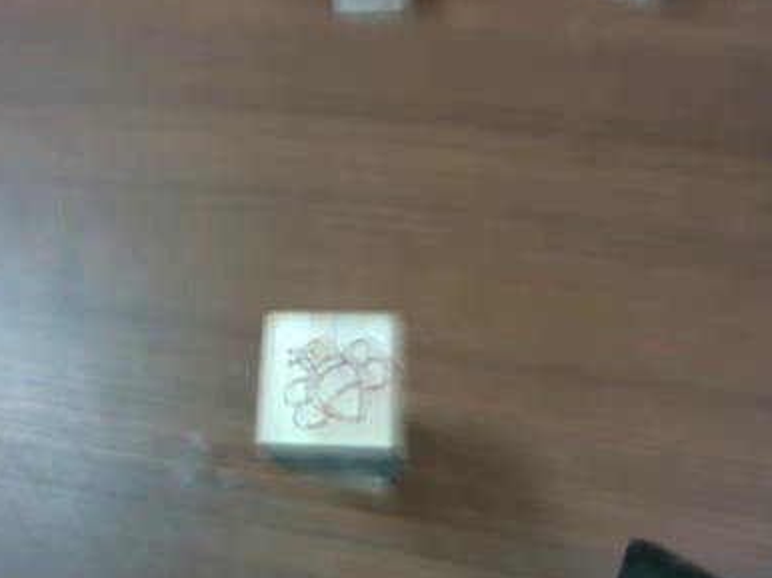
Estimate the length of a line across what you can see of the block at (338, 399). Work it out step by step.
True span ≈ 3.2 cm
Endpoints: (259, 399), (403, 399)
Span in the image = 403 - 259 = 144 px
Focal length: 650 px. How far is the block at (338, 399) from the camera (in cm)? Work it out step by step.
Distance from the camera = focal length * true span / span in the image = 650 * 3.2 / 144 = 14.4 cm
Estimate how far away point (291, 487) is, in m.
0.22
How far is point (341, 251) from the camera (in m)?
0.25
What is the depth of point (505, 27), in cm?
28.4
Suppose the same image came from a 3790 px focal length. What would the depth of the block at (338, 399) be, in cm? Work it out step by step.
Distance from the camera = focal length * true span / span in the image = 3790 * 3.2 / 144 = 84.2 cm
